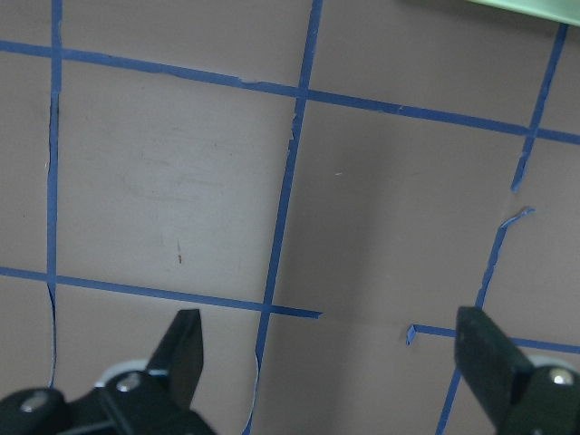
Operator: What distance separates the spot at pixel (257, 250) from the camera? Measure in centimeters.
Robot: 45.8
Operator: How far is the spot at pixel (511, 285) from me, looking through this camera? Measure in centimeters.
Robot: 47.7
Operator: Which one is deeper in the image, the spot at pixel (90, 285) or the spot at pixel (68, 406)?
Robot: spot at pixel (90, 285)
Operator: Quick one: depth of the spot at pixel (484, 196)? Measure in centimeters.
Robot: 44.9
